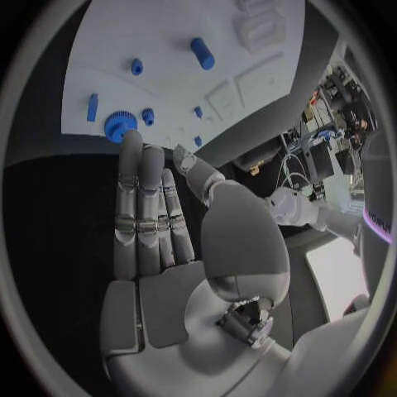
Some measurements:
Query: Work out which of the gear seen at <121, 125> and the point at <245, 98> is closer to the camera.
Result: The gear seen at <121, 125>
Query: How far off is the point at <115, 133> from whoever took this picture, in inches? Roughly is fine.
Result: 6 inches
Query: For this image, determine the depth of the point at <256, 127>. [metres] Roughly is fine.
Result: 0.38 metres
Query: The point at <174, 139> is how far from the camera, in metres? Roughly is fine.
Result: 0.28 metres
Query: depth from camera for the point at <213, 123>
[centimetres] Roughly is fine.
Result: 28 centimetres
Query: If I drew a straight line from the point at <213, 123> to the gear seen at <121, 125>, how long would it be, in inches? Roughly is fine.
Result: 9 inches
